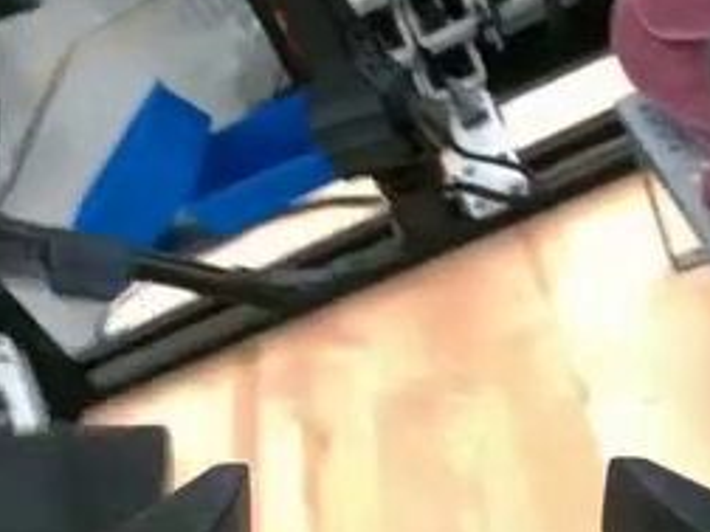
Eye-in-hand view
please estimate depth for the surface at <387, 38> -> 2.38 m
How far away does the surface at <508, 32> sit from the point where this was shot? -> 2.38 m
i need the depth for the surface at <556, 32> -> 2.40 m
Tell me the distance from the viewpoint to the surface at <297, 266>. -> 0.81 m
